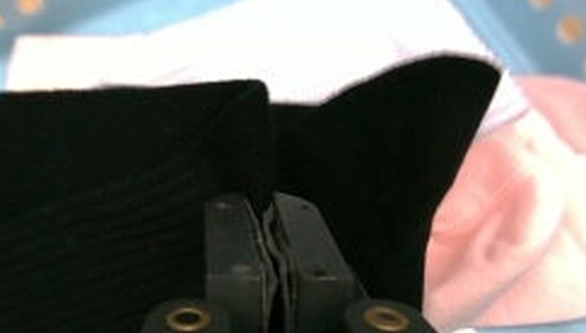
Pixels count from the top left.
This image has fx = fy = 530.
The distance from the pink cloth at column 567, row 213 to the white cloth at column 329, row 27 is 88mm.
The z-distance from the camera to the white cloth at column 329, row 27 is 165mm.
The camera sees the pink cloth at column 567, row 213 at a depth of 165mm.
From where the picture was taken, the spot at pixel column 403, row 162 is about 116mm away.
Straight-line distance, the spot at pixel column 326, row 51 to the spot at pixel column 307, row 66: 8mm.
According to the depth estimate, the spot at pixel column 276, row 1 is 164mm from the camera.
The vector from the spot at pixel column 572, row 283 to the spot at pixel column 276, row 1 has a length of 122mm.
